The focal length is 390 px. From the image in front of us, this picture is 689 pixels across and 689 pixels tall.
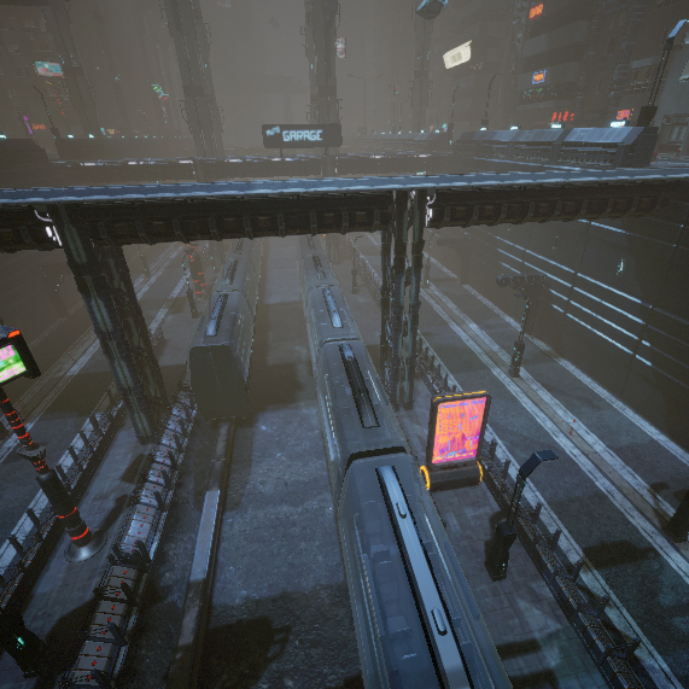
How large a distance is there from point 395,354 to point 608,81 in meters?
36.7

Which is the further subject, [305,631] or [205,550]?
[205,550]

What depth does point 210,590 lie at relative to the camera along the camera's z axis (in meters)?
14.5

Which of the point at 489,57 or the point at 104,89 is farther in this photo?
the point at 104,89

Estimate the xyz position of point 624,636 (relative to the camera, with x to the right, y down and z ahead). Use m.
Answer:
(8.89, 9.27, 11.57)

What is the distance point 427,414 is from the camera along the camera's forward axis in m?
21.8

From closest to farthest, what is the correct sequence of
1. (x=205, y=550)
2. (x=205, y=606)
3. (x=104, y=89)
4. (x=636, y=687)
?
(x=636, y=687) → (x=205, y=606) → (x=205, y=550) → (x=104, y=89)

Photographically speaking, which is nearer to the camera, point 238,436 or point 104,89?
point 238,436

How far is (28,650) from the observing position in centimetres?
1119

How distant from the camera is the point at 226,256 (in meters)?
53.5

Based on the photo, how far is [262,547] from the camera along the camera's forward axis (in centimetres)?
1614

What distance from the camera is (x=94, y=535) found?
50.9 ft

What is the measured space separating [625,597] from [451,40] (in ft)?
258

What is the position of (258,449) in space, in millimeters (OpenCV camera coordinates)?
(-4693, 5845, 21399)

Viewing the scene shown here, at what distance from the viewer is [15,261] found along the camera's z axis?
102 feet

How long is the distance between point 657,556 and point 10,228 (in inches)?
1062

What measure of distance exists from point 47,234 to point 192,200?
552 centimetres

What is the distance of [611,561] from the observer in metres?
13.7

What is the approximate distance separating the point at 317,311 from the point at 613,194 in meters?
16.5

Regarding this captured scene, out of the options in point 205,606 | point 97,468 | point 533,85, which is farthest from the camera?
point 533,85

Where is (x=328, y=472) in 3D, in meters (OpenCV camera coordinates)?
(-0.76, 6.60, 19.68)

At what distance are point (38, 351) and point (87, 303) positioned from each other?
726 inches

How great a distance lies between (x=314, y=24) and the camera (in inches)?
1787
